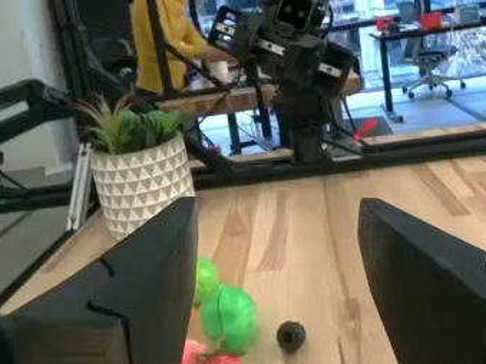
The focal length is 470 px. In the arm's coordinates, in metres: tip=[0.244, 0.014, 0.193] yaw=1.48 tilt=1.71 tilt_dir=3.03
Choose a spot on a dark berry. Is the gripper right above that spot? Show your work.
Dark berry: pixel (290, 338)
Spot straight below the gripper: below the image
Offset right in the image ≈ -0.004 m
Offset up in the image ≈ 0.228 m
Image right, in the arm's axes = (cos(yaw), sin(yaw)) = (cos(1.48), sin(1.48)) = (0.091, 0.996)
Image up, in the arm's axes = (-sin(yaw), cos(yaw)) = (-0.996, 0.091)
Move = offset right × image right + offset up × image up = -0.004 × (0.091, 0.996) + 0.228 × (-0.996, 0.091) = (-0.227, 0.017) m
Goal = tip + move = (0.244, 0.014) + (-0.227, 0.017) = (0.017, 0.031) m
Distance to move = √((-0.227)² + 0.017²) = 0.228 m
Lined up (within 0.02 m)? 0.228 ≥ 0.02, so no
